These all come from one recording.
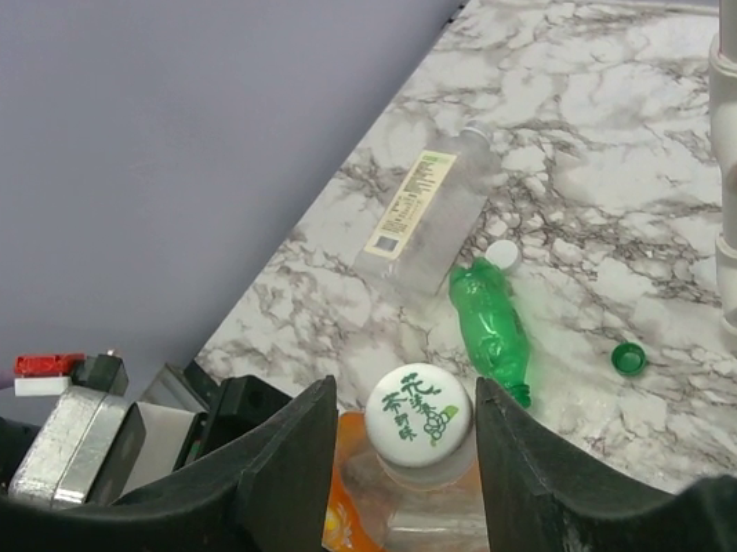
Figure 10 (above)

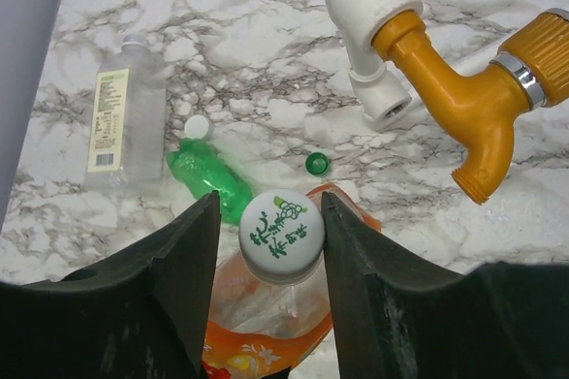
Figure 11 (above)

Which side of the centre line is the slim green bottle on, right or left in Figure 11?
Left.
